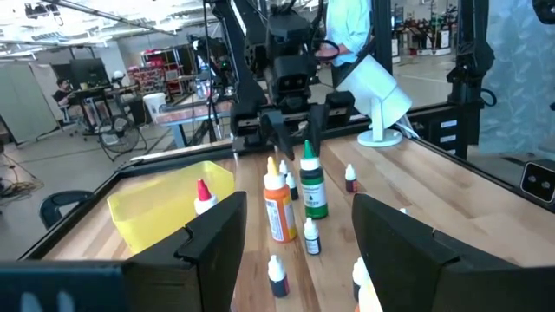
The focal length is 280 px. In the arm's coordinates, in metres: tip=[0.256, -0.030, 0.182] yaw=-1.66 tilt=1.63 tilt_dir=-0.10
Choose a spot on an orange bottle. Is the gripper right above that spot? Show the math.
Orange bottle: at (276, 189)
Going straight down, the gripper lands: below the image
Error right in the image: about -0.030 m
Error up in the image: about 0.238 m
Image right, in the arm's axes = (cos(yaw), sin(yaw)) = (cos(-1.66), sin(-1.66)) = (-0.089, -0.996)
Image up, in the arm's axes = (-sin(yaw), cos(yaw)) = (0.996, -0.089)
Move = error right * image right + error up * image up = -0.030 * (-0.089, -0.996) + 0.238 * (0.996, -0.089) = (0.240, 0.009) m
Target = tip + move = (0.256, -0.030) + (0.240, 0.009) = (0.496, -0.021) m
Length of the move = sqrt(0.240^2 + 0.009^2) = 0.240 m
Lined up (within 0.02 m)? 0.240 >= 0.02, so no
